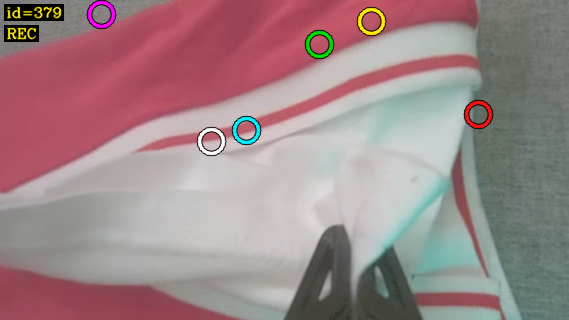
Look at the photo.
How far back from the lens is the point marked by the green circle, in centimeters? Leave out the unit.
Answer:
13.5
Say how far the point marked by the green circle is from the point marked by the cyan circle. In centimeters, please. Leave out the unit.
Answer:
3.2
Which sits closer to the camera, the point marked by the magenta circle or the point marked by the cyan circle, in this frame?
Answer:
point marked by the cyan circle
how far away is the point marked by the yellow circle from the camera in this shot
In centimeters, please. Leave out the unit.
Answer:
12.8
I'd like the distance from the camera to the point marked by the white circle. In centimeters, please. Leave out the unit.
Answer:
14.0
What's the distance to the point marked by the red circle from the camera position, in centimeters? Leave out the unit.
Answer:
14.7
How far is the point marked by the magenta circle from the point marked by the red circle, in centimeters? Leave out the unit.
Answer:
16.4
